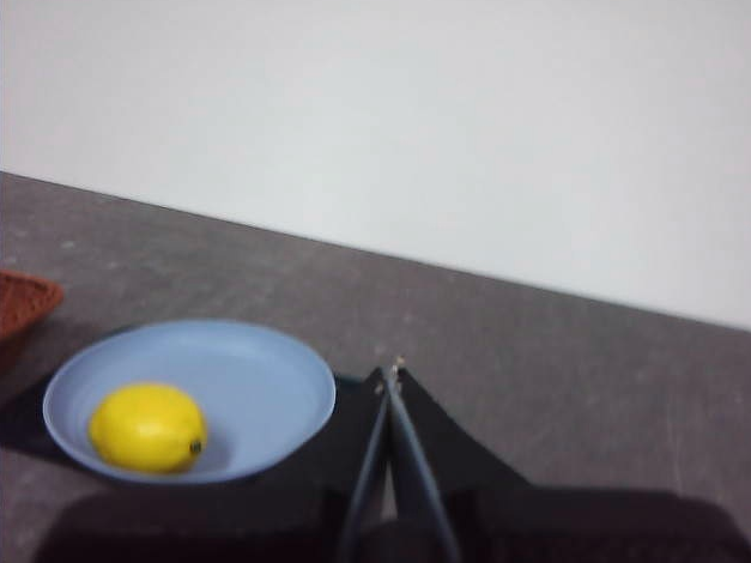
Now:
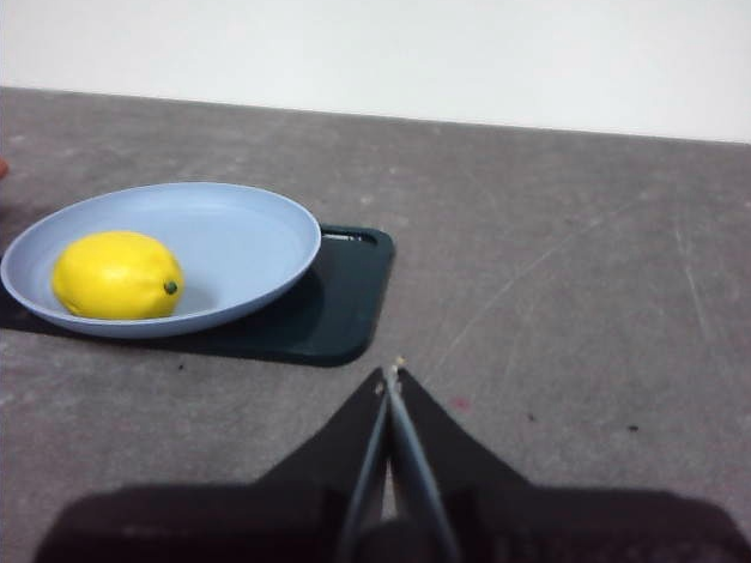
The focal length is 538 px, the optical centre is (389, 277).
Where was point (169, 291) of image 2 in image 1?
[194, 450]
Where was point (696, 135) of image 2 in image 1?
[693, 313]
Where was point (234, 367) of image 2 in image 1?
hidden
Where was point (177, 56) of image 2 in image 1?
[225, 182]
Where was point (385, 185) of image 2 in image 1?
[398, 334]
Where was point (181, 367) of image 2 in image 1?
hidden
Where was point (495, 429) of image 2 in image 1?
out of view
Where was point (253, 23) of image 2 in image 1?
[298, 164]
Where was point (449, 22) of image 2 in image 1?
[472, 186]
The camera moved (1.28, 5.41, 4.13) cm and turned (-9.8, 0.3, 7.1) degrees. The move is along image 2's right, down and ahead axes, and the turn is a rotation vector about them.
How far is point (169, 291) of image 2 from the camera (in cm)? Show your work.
Same point in image 1: (194, 450)
Lens distortion: small
Without the rotation = (194, 450) rotated by (9.8, -0.3, -7.1) degrees = (216, 375)
Parallax in y = 375 − 291 = 84 px
Pixels from centre = 375 − 277 = 98 px
Depth = (focal length × move down − pixels from centre × move ahead) / parallax = (538 × 5.41 − 98 × 4.13) / 84 = (2910.58 − 404.74) / 84 = 2505.84 / 84 = 29.8 cm
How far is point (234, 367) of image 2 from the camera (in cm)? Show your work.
Same point in image 1: hidden, so can't triangulate
Depth by eye ≈ 31.6 cm
